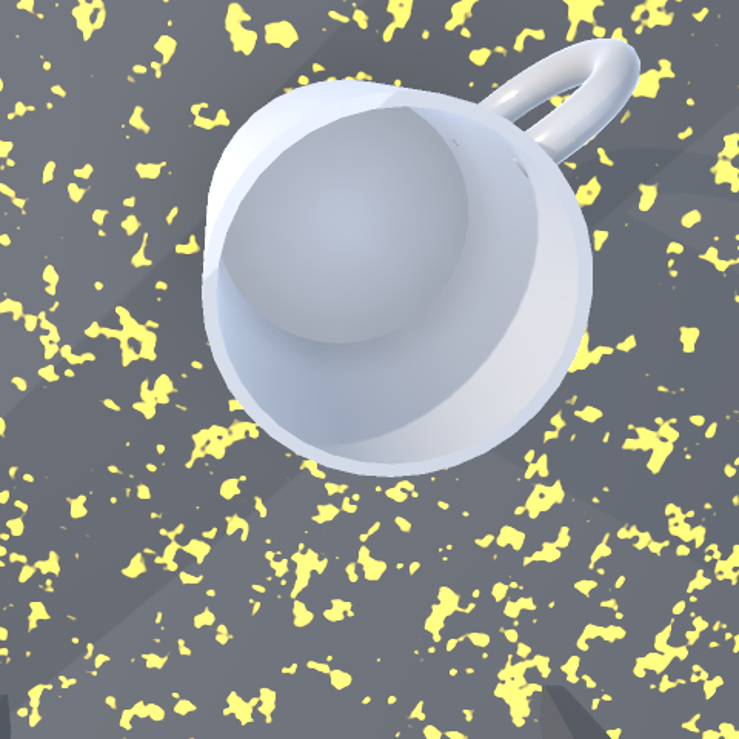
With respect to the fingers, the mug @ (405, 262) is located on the right.
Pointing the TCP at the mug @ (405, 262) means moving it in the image up.
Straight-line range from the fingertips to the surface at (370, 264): 21 cm.
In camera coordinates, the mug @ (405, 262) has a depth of 33 cm.
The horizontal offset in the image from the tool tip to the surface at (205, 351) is 2 cm left.
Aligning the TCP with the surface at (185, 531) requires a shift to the left.
